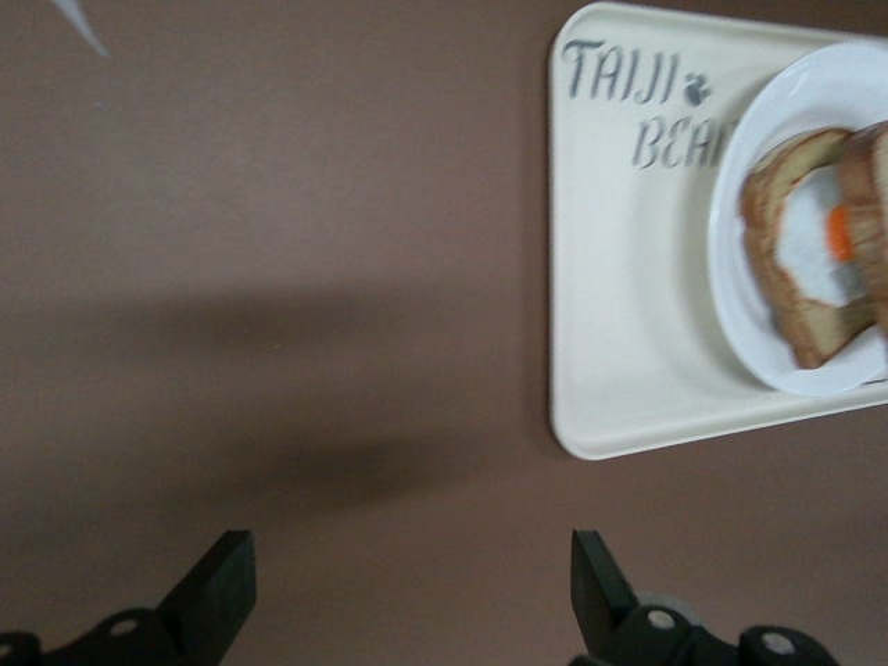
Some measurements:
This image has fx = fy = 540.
How far forward until the jaws are level with the egg slice located at 812,243? 186 millimeters
What's the horizontal offset of the egg slice located at 812,243 from the tool tip in this view? right by 242 millimeters
